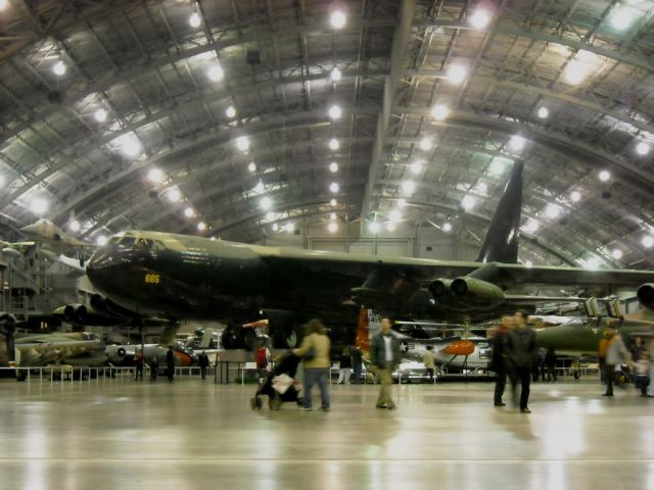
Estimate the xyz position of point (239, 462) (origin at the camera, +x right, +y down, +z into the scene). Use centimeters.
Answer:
(-75, 188, 671)

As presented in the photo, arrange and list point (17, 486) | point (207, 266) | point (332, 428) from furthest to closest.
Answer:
point (207, 266), point (332, 428), point (17, 486)

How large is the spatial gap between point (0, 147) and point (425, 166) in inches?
1257

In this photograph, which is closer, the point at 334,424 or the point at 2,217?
the point at 334,424

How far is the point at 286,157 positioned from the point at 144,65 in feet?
72.2

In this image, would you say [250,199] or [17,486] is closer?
[17,486]

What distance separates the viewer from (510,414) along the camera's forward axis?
40.0ft

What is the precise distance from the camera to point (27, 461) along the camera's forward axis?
6.78m

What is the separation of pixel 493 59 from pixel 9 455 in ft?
119

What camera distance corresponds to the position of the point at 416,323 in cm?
3438

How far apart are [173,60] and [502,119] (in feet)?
67.3

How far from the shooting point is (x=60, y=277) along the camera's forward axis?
4938 centimetres

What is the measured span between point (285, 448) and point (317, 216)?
64273 millimetres

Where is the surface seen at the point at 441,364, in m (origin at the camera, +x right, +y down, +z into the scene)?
(4.71, 4.92, 31.86)

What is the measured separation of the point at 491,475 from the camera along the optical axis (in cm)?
608

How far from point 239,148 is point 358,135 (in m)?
8.10

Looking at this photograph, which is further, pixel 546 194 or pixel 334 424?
pixel 546 194

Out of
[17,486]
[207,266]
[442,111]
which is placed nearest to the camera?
[17,486]

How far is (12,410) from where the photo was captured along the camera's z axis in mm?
13086

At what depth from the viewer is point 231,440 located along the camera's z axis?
27.6ft

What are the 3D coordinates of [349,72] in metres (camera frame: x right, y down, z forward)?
(1.16, -8.67, 39.16)

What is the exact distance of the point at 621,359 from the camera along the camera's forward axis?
17578 millimetres

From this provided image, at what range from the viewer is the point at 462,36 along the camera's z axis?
122ft
